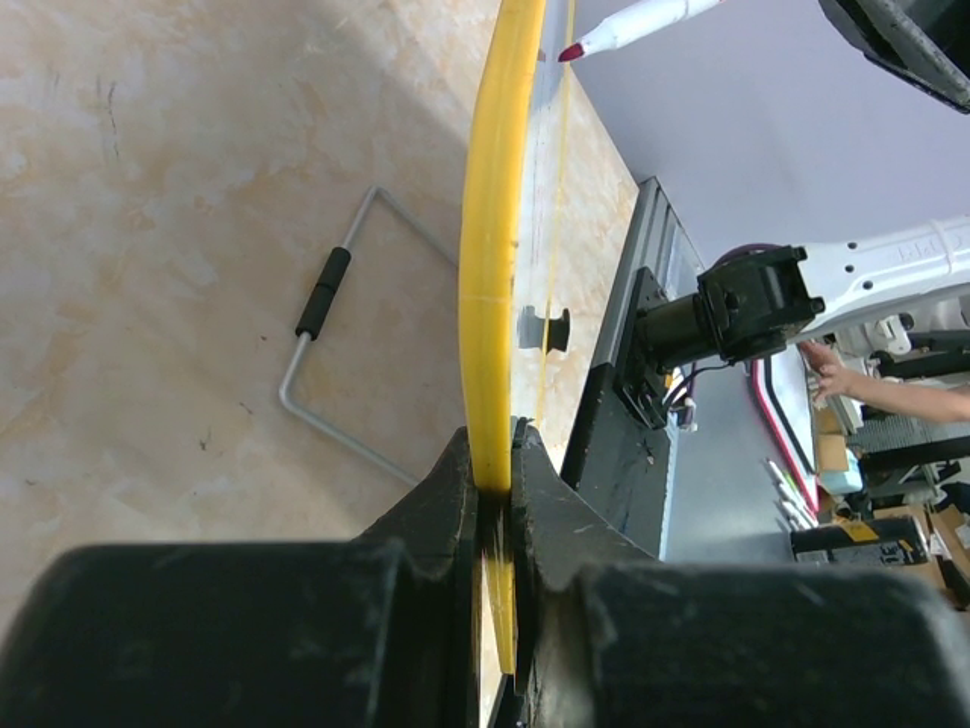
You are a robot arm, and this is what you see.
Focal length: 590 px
Euclidean distance to the marker at column 611, row 31 from fingertips ... 108 mm
